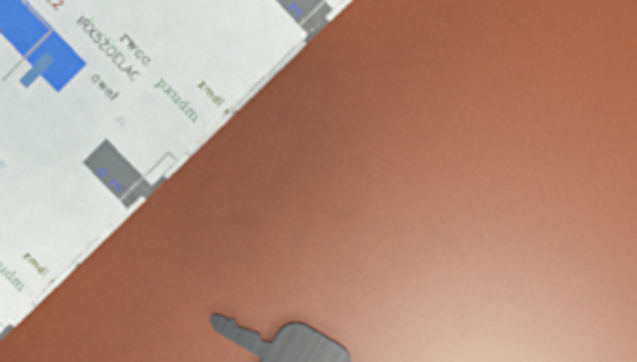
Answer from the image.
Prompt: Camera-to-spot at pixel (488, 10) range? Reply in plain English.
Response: 0.259 m from the camera.

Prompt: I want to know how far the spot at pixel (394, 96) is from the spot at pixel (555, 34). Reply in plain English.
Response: Roughly 0.050 m.

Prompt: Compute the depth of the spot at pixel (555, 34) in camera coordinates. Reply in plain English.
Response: It's roughly 0.260 m from the lens.

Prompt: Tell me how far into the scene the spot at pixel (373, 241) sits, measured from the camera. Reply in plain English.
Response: 0.263 m or so.

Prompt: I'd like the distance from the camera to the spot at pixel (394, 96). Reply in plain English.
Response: Close to 0.260 m.

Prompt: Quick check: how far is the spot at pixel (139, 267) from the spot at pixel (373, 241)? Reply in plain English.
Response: I get 0.071 m.

